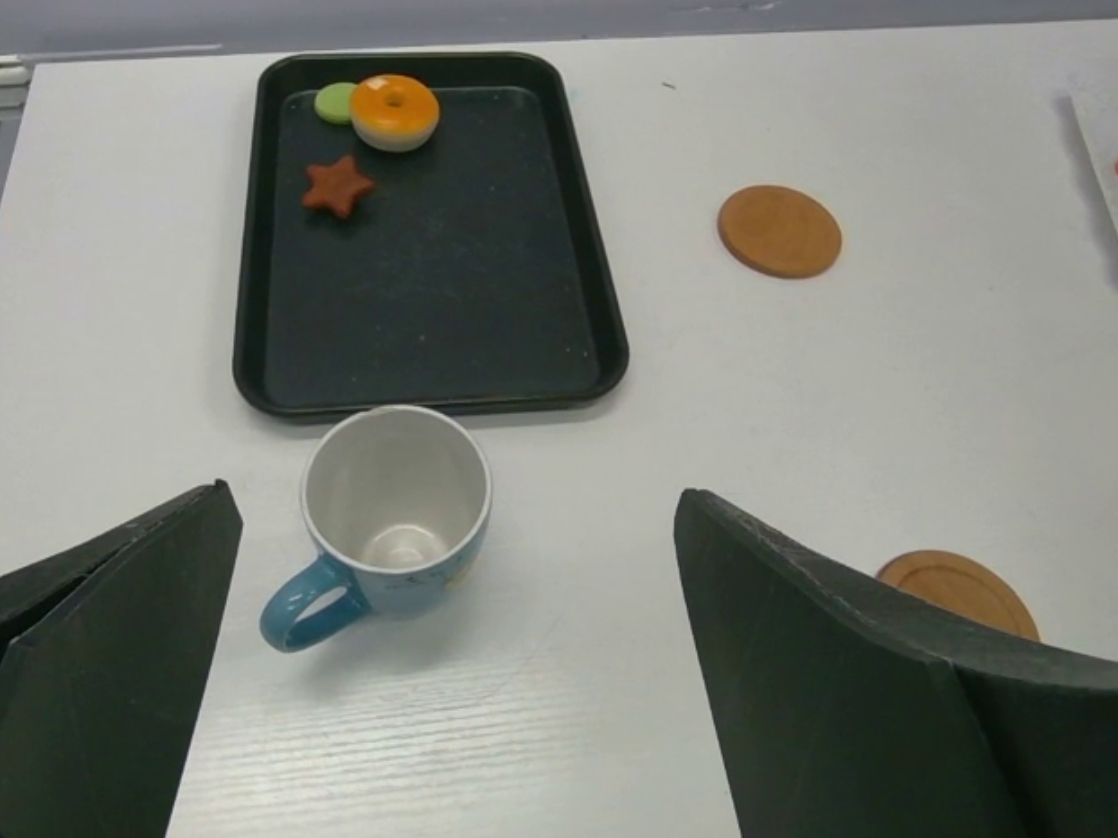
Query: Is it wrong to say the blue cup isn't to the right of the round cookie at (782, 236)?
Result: no
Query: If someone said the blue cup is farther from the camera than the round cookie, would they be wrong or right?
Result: wrong
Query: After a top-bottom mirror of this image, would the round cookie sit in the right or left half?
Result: right
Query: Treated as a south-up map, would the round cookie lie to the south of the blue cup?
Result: yes
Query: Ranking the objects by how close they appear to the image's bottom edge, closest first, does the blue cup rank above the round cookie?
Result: yes
